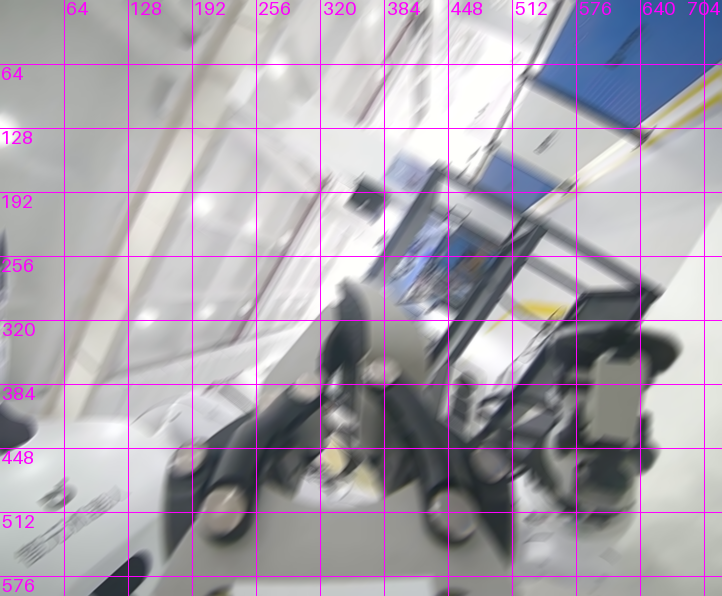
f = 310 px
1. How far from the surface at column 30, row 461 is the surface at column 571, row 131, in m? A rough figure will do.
About 3.4 m apart.
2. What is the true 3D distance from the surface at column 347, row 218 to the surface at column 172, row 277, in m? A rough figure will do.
They're about 2.6 m apart.
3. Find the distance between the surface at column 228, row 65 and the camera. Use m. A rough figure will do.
2.0 m.
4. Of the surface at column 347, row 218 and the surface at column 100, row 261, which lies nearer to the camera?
The surface at column 100, row 261, I think.
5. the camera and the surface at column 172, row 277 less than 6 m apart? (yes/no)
yes
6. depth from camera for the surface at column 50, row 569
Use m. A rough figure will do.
It's about 0.2 m away.
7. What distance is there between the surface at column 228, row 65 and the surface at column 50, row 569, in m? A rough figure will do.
Roughly 2.7 m in a straight line.
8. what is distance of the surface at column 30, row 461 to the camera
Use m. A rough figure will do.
Depth: 0.2 m.
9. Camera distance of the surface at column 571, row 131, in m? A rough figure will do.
2.5 m or so.
